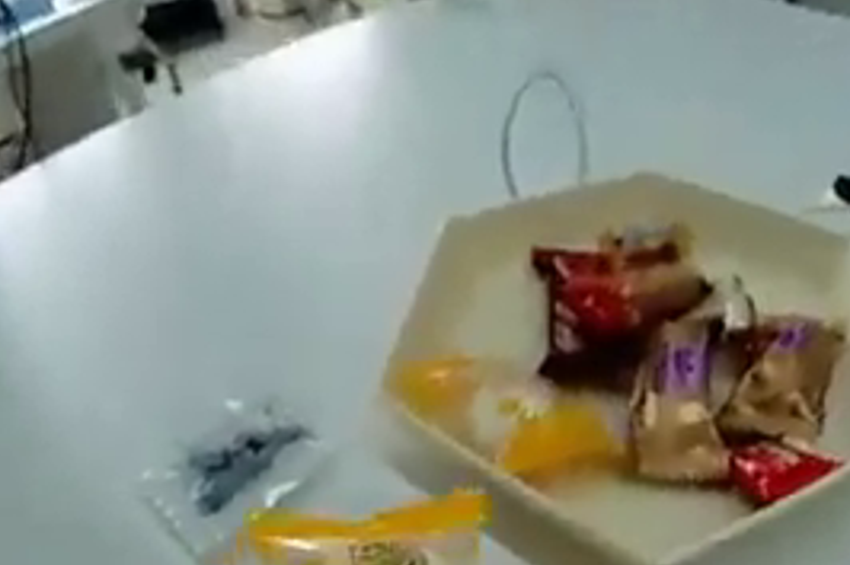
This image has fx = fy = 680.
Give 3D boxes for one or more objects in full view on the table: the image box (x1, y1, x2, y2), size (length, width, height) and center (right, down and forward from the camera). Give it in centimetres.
clear plastic packet: [393, 358, 626, 479], [7.8, 4.4, 3.1], [3.1, 5.1, 23.6] cm

